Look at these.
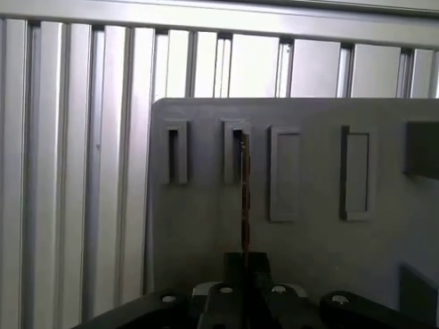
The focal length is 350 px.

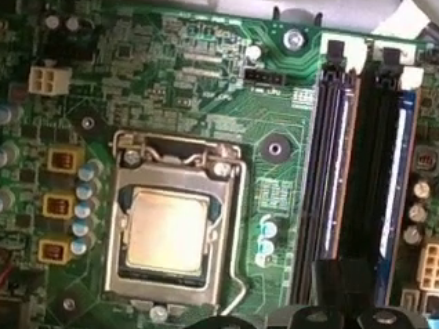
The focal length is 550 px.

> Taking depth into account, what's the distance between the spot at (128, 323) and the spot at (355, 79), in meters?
Around 0.14 m
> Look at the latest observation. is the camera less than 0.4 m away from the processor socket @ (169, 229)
Yes
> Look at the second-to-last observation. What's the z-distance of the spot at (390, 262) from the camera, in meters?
Around 0.23 m
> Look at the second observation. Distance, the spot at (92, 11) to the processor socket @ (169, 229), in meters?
Around 0.09 m
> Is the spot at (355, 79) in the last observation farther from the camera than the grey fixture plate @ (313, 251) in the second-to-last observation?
No
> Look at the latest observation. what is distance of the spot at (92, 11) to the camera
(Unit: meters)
Around 0.22 m
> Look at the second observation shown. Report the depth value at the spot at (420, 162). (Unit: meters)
Around 0.20 m
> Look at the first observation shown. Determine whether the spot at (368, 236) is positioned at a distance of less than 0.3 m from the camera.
Yes
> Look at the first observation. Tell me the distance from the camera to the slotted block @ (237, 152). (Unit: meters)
Around 0.21 m
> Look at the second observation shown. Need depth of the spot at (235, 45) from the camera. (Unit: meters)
Around 0.21 m
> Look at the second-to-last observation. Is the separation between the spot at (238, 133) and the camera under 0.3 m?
Yes
